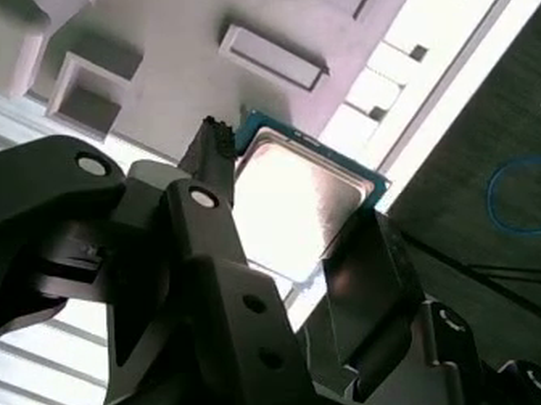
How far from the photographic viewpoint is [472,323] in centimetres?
152.2

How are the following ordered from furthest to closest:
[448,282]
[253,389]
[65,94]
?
[448,282] → [65,94] → [253,389]

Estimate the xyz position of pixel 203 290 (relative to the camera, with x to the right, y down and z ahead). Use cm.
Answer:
(-0.9, 1.2, 8.8)

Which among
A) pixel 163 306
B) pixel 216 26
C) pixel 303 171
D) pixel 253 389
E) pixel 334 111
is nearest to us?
pixel 253 389

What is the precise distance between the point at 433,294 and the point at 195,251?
1.446m

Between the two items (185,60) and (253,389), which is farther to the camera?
(185,60)

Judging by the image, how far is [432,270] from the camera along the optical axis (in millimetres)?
1439

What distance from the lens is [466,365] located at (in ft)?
0.351

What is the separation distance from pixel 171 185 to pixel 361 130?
10.84 inches

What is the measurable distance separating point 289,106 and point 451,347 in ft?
0.866

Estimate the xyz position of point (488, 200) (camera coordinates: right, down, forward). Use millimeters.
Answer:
(463, -4, 1376)

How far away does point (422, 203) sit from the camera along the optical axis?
1374 mm

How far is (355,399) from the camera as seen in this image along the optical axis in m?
0.128

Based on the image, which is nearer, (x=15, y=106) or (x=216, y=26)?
(x=216, y=26)

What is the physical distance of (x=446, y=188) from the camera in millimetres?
1359

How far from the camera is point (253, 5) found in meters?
0.334

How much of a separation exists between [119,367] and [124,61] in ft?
0.834

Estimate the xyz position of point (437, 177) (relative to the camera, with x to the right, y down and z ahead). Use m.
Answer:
(0.346, -0.050, 1.345)

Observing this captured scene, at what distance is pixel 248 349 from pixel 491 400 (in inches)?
1.68

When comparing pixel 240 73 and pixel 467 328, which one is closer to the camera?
pixel 467 328

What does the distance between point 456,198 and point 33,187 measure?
134.8cm

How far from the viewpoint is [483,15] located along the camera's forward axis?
347mm

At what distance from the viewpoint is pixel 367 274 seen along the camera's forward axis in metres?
0.144
